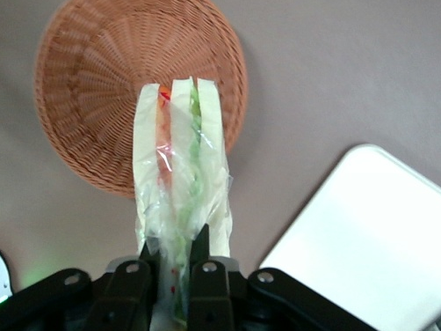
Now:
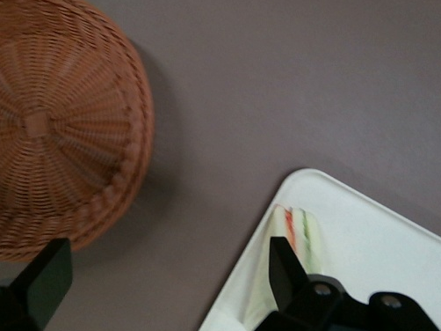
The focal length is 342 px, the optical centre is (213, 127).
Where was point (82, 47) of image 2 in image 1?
[184, 25]
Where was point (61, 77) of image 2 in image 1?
[166, 51]
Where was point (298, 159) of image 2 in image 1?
[361, 136]
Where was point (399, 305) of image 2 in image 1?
on the gripper
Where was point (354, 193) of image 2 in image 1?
[406, 168]
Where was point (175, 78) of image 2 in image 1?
[262, 58]
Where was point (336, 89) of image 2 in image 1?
[403, 79]
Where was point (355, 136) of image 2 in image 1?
[414, 121]
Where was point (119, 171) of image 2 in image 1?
hidden
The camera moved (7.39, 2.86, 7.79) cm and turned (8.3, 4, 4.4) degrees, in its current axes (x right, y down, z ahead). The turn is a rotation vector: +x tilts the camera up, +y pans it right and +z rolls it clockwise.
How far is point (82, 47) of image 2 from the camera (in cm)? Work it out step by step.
Match in image 1: (184, 25)
Lens distortion: small
With the camera's turn undone = (184, 25) rotated by (-8.3, -4, -4.4) degrees = (155, 80)
Disparity in x = 155 − 82 = 73 px
Pixels from centre = 155 − 213 = -58 px
Depth = (focal length × move right − pixels from centre × move ahead) ÷ disparity = (342 × 7.39 − (-58) × 7.79) ÷ 73 = (2527.38 − (-451.82)) ÷ 73 = 2979.2 ÷ 73 = 40.8 cm
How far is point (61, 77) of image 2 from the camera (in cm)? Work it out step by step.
Match in image 1: (166, 51)
Lens distortion: small
With the camera's turn undone = (166, 51) rotated by (-8.3, -4, -4.4) degrees = (139, 106)
Disparity in x = 139 − 61 = 78 px
Pixels from centre = 139 − 213 = -74 px
Depth = (focal length × move right − pixels from centre × move ahead) ÷ disparity = (342 × 7.39 − (-74) × 7.79) ÷ 78 = (2527.38 − (-576.46)) ÷ 78 = 3103.84 ÷ 78 = 39.8 cm
